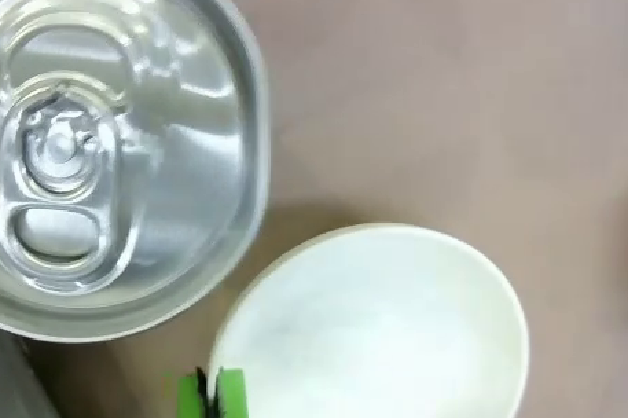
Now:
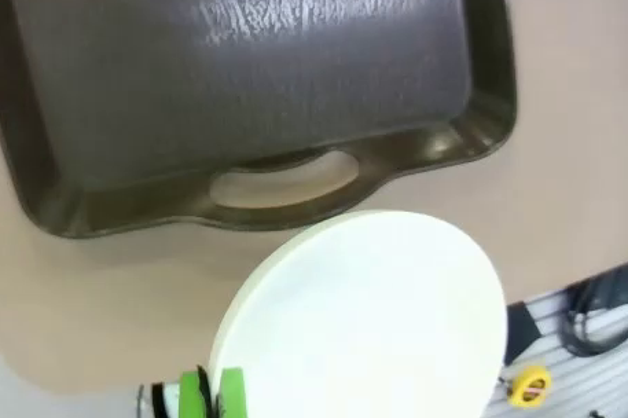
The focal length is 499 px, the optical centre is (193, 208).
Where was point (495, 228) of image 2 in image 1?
out of view
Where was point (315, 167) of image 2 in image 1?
out of view
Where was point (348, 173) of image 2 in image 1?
out of view
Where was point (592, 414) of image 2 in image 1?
out of view
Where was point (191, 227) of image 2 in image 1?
out of view
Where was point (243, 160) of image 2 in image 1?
out of view
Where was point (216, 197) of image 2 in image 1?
out of view
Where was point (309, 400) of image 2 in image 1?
out of view
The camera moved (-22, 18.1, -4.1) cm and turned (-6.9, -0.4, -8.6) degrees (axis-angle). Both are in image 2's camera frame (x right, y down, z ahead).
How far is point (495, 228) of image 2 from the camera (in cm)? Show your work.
Same point in image 1: out of view, so can't triangulate
Depth by eye ≈ 29.2 cm
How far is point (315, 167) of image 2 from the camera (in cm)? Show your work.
Same point in image 1: out of view, so can't triangulate
Depth by eye ≈ 27.6 cm
